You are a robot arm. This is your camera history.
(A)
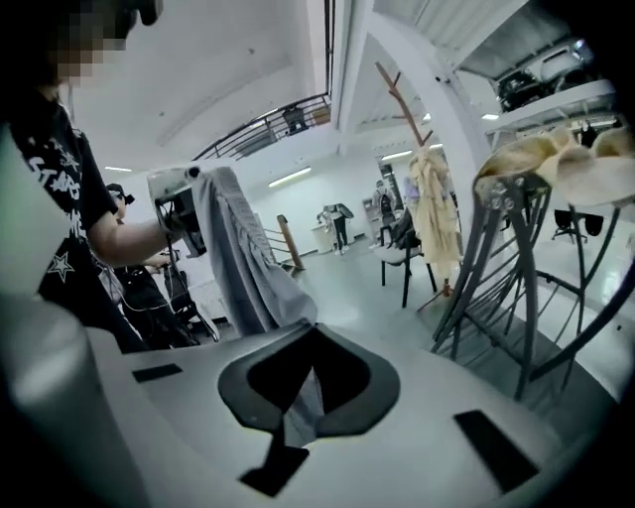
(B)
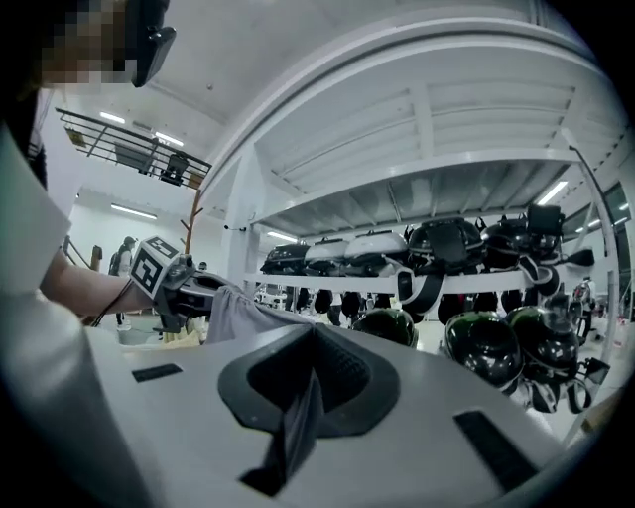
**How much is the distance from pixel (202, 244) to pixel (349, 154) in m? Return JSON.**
{"answer_m": 4.32}

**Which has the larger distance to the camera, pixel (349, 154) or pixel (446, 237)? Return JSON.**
{"answer": "pixel (349, 154)"}

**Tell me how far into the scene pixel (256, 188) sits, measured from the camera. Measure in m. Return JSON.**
{"answer_m": 1.23}

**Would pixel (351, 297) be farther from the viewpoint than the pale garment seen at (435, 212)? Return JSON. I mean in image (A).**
{"answer": true}

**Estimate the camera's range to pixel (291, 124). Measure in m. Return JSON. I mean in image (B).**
{"answer_m": 1.03}

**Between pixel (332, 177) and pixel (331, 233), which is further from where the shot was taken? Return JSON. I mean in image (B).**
{"answer": "pixel (332, 177)"}

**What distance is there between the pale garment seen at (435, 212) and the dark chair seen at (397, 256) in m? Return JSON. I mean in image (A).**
{"answer_m": 0.53}

